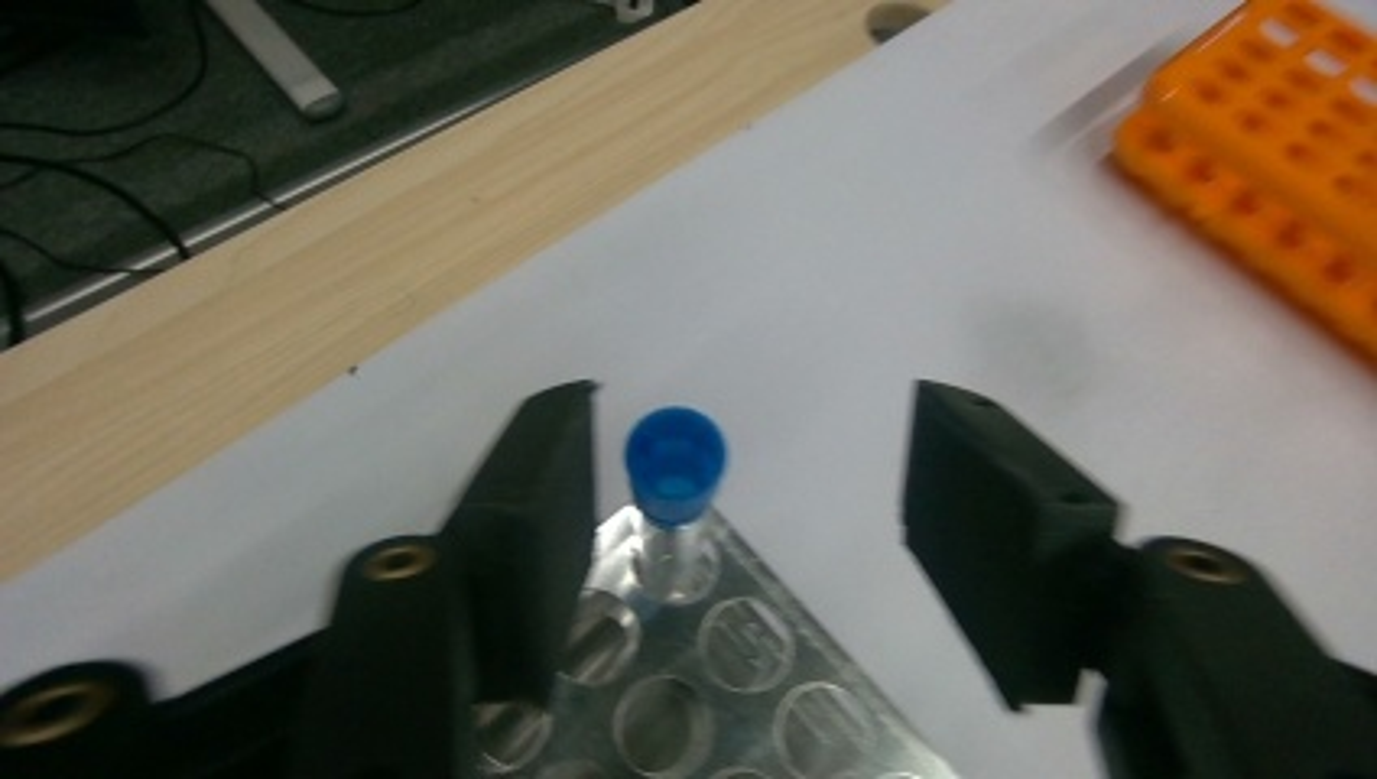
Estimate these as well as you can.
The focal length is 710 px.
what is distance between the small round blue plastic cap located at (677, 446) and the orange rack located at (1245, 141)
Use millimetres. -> About 301 millimetres apart.
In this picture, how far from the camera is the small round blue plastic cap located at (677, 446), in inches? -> It's about 4.4 inches away.
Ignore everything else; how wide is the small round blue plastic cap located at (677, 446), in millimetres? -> About 15 millimetres, judging by the image.
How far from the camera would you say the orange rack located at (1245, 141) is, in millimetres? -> The depth is 280 millimetres.
